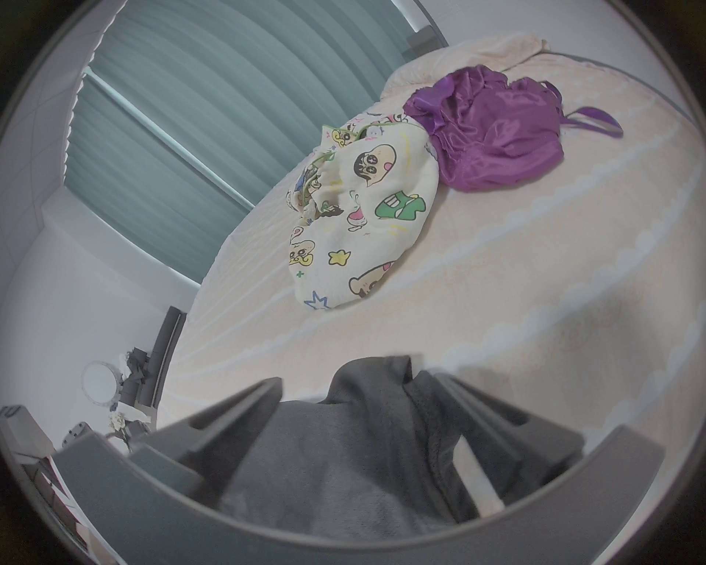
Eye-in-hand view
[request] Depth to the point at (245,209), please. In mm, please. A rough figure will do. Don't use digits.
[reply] one thousand five hundred twelve millimetres
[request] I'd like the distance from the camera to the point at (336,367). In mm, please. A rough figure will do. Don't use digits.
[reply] one hundred sixty millimetres
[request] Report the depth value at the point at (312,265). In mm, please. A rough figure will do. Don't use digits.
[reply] one hundred ninety-five millimetres
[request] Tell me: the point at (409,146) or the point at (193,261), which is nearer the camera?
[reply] the point at (409,146)
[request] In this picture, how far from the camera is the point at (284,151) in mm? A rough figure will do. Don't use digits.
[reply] one thousand one hundred eighty-seven millimetres
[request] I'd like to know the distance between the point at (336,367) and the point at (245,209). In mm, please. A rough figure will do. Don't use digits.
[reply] one thousand eight hundred five millimetres
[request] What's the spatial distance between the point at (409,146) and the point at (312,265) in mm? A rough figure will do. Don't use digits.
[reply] one hundred fifty-two millimetres
